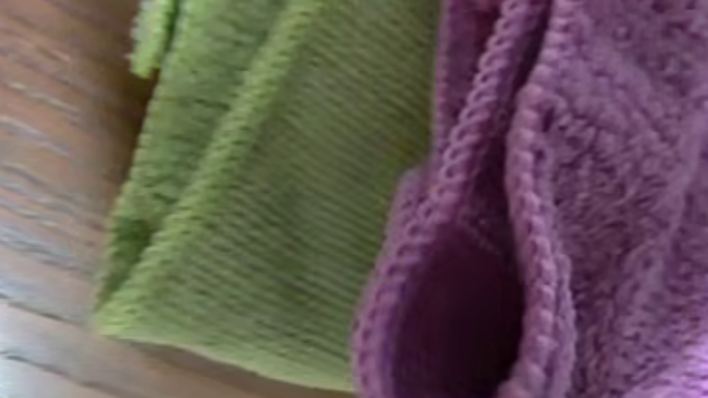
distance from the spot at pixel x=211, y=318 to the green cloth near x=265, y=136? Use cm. approximately 3.1 cm
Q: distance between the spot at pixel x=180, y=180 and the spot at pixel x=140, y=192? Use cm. approximately 0.7 cm
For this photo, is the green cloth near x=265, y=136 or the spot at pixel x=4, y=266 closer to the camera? the green cloth near x=265, y=136
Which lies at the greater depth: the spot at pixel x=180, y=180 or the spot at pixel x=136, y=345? the spot at pixel x=136, y=345
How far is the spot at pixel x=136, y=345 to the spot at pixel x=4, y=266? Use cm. approximately 2.9 cm
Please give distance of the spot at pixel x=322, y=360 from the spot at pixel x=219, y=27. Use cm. approximately 6.0 cm
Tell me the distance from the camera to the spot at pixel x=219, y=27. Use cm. approximately 10.5 cm
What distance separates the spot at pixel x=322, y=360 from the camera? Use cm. approximately 11.4 cm
